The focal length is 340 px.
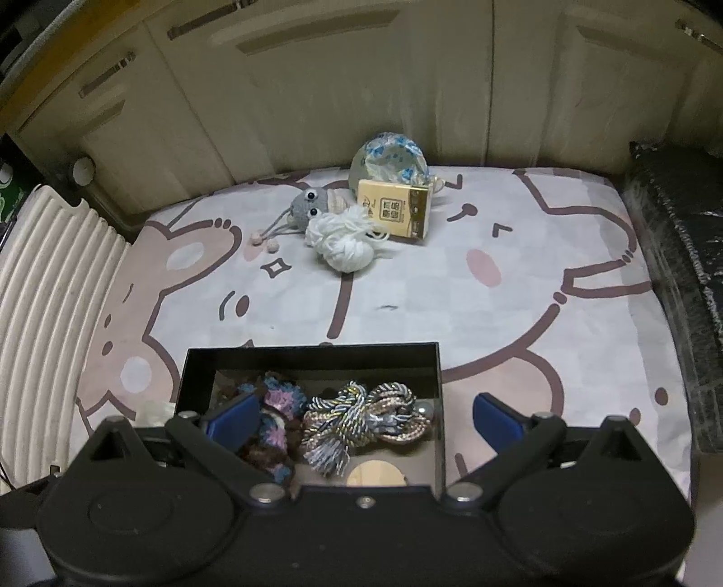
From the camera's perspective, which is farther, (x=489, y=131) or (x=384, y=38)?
(x=489, y=131)

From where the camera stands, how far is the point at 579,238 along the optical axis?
310mm

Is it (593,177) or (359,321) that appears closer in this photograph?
(359,321)

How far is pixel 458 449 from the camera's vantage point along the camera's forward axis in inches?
9.36

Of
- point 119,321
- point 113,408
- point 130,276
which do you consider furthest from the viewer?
point 130,276

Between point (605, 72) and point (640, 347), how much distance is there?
0.955 ft

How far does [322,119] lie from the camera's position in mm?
339

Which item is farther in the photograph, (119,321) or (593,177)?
(119,321)

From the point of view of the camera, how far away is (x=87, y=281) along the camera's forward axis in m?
0.375

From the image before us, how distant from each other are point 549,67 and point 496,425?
0.350 metres

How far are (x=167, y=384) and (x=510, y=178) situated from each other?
0.453m

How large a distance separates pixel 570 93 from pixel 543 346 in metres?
0.277

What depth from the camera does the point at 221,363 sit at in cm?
26.0

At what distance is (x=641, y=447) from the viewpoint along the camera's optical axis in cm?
5.9

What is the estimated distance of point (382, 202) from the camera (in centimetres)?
32.5

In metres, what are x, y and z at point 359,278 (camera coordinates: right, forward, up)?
(-0.009, 0.329, 0.034)

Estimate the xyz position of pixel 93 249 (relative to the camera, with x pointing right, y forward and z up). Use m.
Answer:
(-0.421, 0.380, 0.097)

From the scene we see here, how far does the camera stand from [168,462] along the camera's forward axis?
0.077 meters

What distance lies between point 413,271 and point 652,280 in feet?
0.900

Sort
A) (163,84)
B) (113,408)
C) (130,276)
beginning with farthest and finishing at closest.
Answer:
(130,276), (113,408), (163,84)

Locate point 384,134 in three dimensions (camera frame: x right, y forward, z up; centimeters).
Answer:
(1.8, 33.9, 20.0)

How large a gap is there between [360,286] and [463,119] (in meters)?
0.223

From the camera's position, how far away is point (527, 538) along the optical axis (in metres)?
0.040
